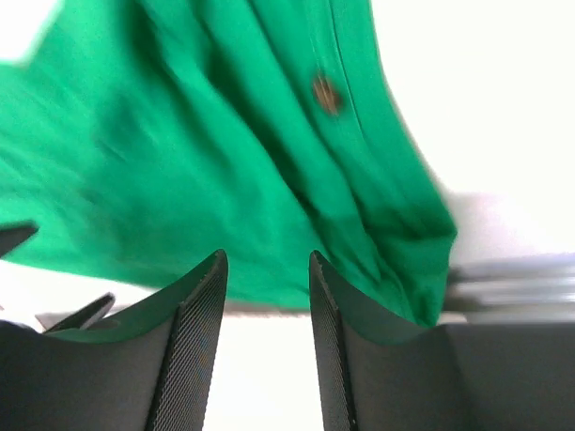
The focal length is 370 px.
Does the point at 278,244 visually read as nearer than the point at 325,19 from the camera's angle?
No

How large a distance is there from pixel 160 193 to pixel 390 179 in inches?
6.03

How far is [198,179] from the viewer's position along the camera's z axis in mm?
219

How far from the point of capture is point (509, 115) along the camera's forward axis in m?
0.138

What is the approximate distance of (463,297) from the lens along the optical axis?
187 millimetres

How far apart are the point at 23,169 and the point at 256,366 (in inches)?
10.09

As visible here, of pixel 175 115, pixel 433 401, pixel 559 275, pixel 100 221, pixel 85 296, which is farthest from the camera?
pixel 85 296

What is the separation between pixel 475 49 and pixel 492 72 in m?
0.011

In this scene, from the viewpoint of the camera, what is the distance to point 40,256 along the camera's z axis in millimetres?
371

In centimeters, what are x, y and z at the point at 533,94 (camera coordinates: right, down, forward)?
(8.8, -4.3, 13.1)

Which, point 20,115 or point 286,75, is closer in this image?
point 286,75

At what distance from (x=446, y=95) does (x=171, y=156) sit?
0.151 meters

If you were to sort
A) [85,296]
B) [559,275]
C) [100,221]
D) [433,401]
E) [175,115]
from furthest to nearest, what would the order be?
1. [85,296]
2. [100,221]
3. [175,115]
4. [559,275]
5. [433,401]

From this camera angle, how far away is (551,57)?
0.407 feet

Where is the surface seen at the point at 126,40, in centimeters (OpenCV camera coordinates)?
(-8.0, -8.7, 18.1)

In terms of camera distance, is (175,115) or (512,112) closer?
(512,112)

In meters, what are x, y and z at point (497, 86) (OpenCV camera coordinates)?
(0.077, -0.047, 0.135)

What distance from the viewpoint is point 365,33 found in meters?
0.142

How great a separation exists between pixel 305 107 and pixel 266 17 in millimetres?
41

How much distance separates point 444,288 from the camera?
0.613 ft

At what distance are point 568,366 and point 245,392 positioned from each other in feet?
1.158

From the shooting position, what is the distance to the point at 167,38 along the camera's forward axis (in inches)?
6.95

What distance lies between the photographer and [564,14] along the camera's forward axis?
11.7cm
